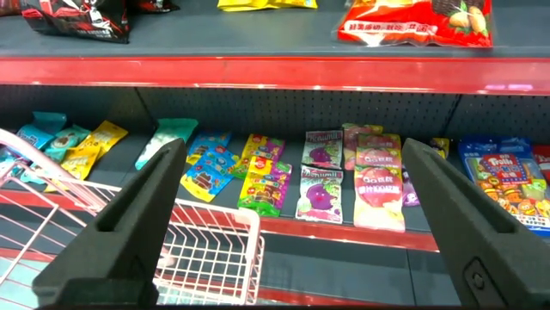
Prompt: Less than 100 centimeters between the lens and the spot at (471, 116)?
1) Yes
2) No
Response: 1

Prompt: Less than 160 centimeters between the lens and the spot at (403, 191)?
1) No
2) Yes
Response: 2

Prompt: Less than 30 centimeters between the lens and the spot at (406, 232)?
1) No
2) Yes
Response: 1

